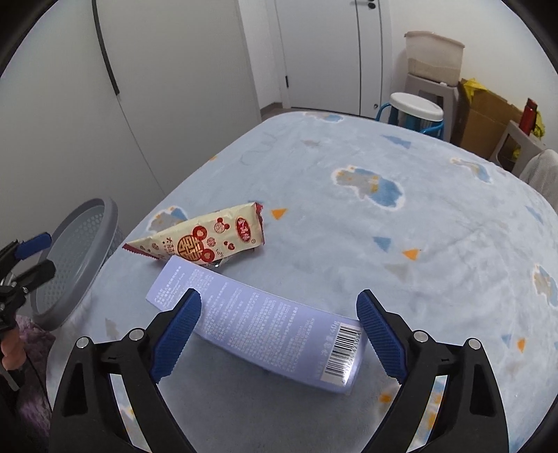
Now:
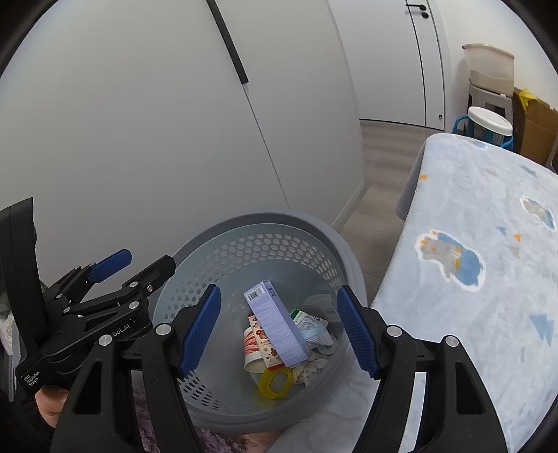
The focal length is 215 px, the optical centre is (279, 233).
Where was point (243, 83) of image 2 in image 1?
[116, 93]
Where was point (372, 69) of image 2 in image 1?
[308, 58]
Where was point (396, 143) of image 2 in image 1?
hidden
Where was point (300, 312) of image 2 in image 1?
hidden
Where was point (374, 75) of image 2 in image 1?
[308, 65]
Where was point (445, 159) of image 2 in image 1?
[258, 136]
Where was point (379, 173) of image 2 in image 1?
hidden
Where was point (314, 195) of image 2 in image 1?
hidden
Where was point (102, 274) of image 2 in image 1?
moved
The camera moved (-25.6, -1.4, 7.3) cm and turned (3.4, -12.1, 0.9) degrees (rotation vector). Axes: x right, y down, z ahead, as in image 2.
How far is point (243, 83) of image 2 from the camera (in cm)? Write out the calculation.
Match in image 1: (116, 93)
Lens distortion: too large to triangulate
Depth ≈ 34.4 cm
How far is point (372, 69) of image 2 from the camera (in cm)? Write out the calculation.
Match in image 1: (308, 58)
Lens distortion: too large to triangulate
Depth ≈ 116.0 cm
